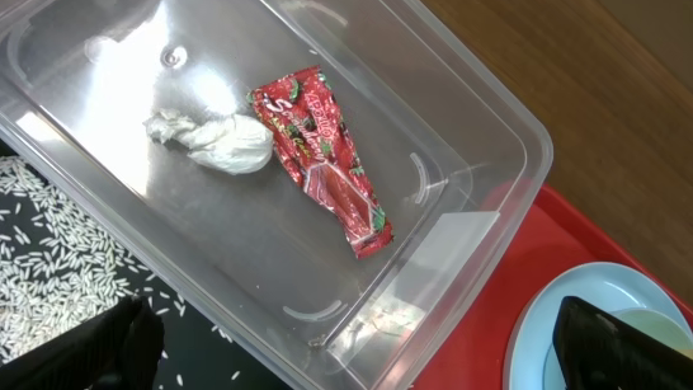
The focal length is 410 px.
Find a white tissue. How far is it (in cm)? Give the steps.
Position in the image: (229, 144)
Endpoints: (153, 116), (270, 155)
Size in pixels = sqrt((270 - 153)**2 + (155 - 116)**2) = 123 px
True size ~ 7.9 cm
Depth = focal length * true size / size in pixels = 410 * 7.9 / 123 = 26.3 cm
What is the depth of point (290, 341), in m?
0.255
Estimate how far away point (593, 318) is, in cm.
8.1
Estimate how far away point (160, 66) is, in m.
0.280
